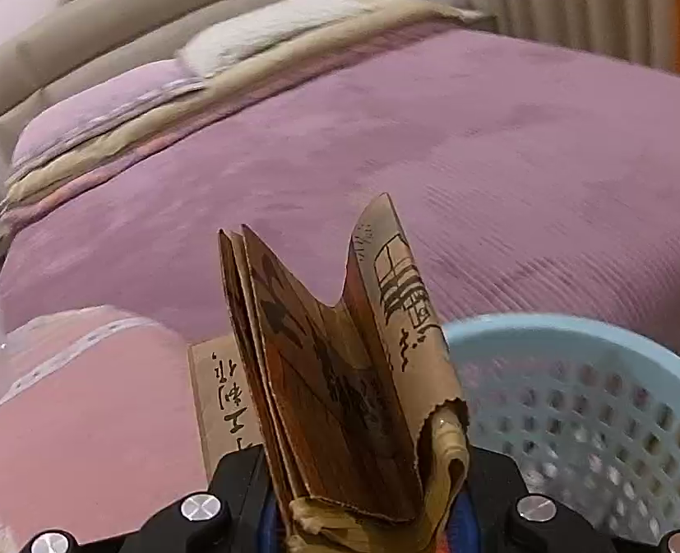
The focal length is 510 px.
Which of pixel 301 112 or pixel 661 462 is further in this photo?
pixel 301 112

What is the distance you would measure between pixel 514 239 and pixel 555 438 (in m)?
0.352

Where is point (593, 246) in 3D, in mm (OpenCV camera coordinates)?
(320, -40, 589)

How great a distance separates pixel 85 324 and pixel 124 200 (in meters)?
0.915

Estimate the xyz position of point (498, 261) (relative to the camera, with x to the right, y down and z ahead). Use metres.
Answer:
(0.199, -0.020, 0.619)

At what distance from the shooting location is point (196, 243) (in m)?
0.903

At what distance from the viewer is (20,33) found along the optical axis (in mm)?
1643

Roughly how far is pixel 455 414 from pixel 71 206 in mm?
1534

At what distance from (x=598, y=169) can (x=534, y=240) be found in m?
0.212

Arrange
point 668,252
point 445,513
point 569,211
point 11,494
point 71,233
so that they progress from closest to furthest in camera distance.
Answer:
point 445,513, point 11,494, point 668,252, point 569,211, point 71,233

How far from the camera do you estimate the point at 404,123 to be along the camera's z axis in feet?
3.451

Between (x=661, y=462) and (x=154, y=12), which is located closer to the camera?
(x=661, y=462)

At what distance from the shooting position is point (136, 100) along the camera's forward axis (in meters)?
1.478

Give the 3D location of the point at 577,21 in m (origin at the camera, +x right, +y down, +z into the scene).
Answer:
(0.924, -1.024, 1.679)

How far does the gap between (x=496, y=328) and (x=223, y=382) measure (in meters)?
0.204

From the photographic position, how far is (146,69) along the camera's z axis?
5.198 ft

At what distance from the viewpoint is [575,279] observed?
1.830ft

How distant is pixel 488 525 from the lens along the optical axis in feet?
0.249

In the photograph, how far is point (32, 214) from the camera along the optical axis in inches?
54.21

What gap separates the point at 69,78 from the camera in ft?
5.742

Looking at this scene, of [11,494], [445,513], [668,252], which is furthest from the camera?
[668,252]

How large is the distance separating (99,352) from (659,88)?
1123 mm

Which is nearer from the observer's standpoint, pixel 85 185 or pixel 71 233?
pixel 71 233
